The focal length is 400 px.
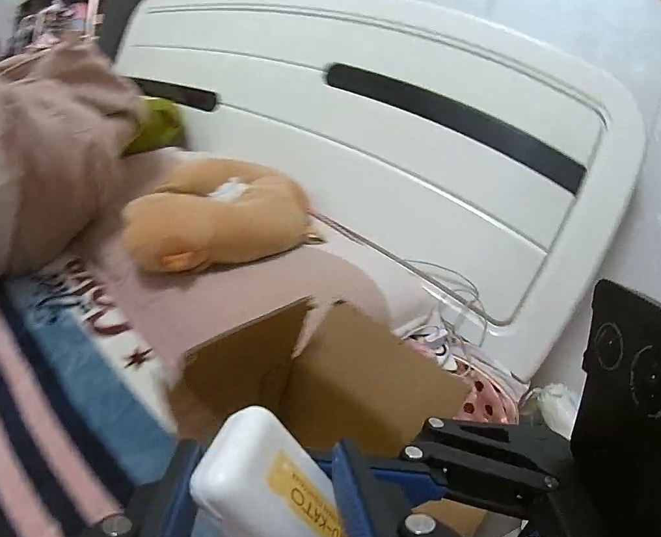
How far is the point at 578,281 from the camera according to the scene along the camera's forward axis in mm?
579

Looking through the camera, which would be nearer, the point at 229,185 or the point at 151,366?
the point at 151,366

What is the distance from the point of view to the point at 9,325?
0.412 metres

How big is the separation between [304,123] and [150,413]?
2.147ft

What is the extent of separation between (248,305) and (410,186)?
1.310 ft

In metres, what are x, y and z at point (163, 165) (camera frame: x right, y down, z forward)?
(-0.322, -0.218, 0.735)

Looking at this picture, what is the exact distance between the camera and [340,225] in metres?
0.798

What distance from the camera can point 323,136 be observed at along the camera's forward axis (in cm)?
79.6

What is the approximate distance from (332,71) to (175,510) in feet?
2.758

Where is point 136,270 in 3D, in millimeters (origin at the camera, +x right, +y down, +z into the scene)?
(-278, -4, 531)

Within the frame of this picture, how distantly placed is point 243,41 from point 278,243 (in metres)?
0.620

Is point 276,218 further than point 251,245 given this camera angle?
Yes

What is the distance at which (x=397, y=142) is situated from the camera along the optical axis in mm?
720

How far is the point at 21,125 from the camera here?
0.385 metres

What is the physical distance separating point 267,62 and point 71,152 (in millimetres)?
541

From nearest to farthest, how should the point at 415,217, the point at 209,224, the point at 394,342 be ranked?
the point at 394,342 → the point at 209,224 → the point at 415,217

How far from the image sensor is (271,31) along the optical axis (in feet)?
2.723

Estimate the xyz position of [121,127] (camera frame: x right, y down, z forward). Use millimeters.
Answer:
(-332, -253, 573)

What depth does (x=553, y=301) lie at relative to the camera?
0.603m

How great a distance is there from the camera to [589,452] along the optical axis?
0.406 ft

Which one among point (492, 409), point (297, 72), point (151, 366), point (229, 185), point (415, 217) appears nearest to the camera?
point (151, 366)

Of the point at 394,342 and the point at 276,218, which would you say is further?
the point at 276,218

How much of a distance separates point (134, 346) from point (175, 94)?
2.747 feet
